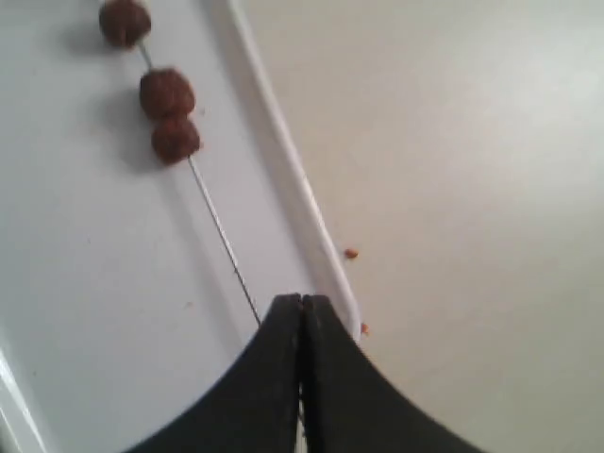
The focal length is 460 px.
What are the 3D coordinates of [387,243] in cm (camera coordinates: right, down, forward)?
(5.9, 2.6, 31.6)

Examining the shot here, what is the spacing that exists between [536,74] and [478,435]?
0.277 metres

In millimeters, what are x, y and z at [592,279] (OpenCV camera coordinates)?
(230, 59, 371)

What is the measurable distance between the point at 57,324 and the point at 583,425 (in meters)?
0.369

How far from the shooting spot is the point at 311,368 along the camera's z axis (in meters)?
0.088

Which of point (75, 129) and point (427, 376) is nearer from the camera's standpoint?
point (75, 129)

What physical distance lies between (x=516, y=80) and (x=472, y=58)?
43mm

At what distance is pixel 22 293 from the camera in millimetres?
241

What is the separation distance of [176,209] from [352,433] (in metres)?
0.224

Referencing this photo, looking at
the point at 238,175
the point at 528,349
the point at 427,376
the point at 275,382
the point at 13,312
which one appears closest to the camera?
the point at 275,382

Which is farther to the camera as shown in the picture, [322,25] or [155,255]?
[322,25]

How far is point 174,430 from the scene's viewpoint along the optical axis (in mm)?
62

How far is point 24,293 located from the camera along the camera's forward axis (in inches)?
9.52

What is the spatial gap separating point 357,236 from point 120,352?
158 millimetres

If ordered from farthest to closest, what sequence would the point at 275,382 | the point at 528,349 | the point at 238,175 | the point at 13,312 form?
the point at 528,349
the point at 238,175
the point at 13,312
the point at 275,382

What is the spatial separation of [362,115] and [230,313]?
0.519 ft

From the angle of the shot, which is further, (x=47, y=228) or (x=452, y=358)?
(x=452, y=358)

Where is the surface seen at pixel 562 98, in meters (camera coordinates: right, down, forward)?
(0.213, -0.087, 0.382)

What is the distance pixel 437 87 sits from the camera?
344 millimetres

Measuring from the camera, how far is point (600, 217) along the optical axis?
15.03 inches

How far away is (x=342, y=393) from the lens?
74mm

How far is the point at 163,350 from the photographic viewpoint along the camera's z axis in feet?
0.855

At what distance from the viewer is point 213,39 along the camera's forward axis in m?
0.290
